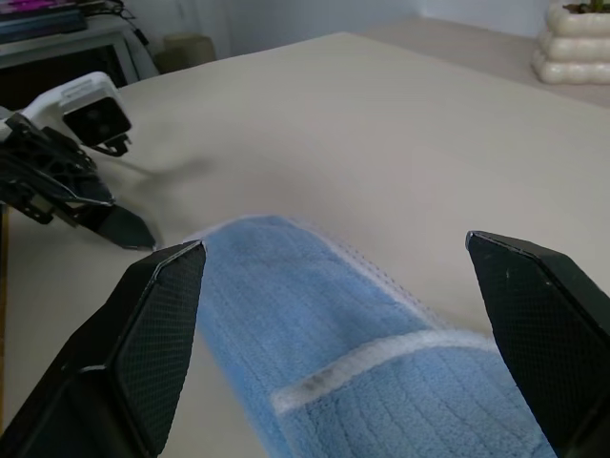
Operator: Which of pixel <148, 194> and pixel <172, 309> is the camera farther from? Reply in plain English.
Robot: Pixel <148, 194>, by depth.
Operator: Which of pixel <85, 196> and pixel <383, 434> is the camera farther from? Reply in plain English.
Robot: Pixel <85, 196>, by depth.
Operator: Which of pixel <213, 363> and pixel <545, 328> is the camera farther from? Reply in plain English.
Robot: Pixel <213, 363>, by depth.
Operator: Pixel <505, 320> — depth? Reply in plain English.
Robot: Around 8.3cm.
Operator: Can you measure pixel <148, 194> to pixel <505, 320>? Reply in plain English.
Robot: 32.8cm or so.
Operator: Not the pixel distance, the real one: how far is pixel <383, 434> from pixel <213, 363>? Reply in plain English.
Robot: The distance is about 9.9cm.
